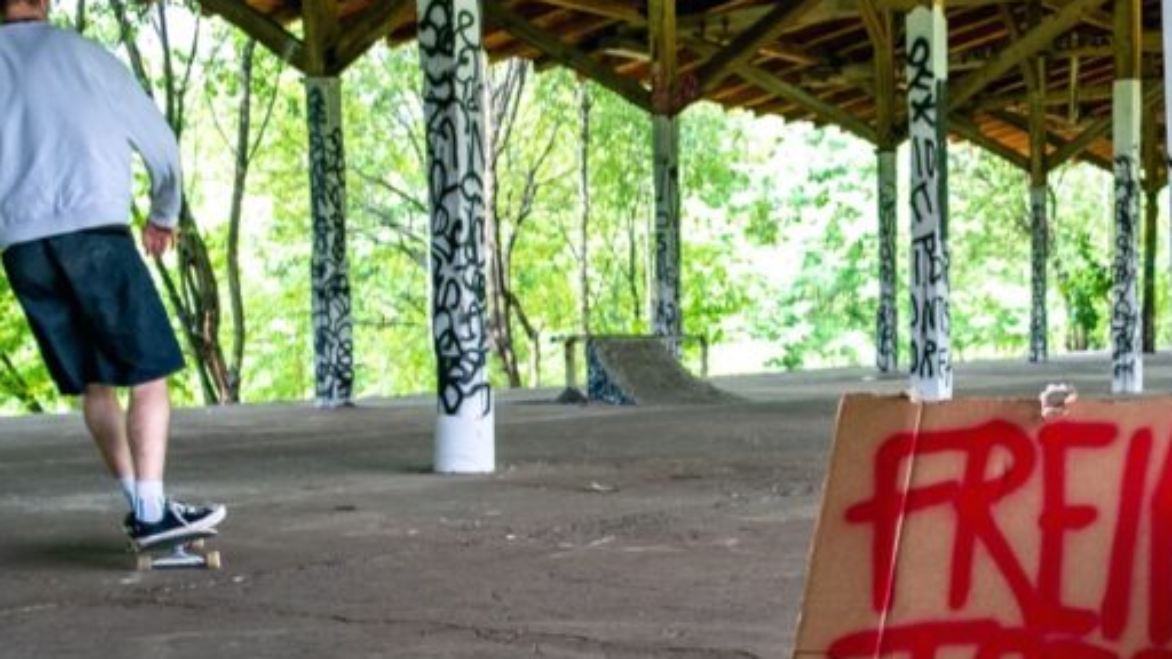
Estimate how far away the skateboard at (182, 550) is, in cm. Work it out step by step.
Endpoints: (133, 555), (220, 550)
Physical size ~ 28.9 cm
Size in pixels = sqrt((220 - 133)**2 + (555 - 550)**2) = 87 px
Focal length ~ 1670 px
Depth = focal length * physical size / size in pixels = 1670 * 28.9 / 87 = 554.7 cm
